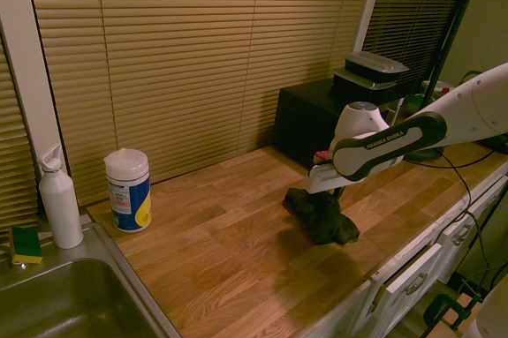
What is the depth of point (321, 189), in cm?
95.3
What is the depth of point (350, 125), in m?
0.834
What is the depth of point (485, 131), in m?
0.594
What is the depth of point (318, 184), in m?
0.937
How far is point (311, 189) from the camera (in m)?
0.936
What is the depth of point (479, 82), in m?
0.578
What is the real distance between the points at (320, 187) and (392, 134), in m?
0.300
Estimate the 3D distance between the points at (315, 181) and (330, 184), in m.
0.060
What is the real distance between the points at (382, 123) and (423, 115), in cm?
17.7
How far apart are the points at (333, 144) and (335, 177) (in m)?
0.102
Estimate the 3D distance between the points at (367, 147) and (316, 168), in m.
0.203
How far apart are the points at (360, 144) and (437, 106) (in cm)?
15.7
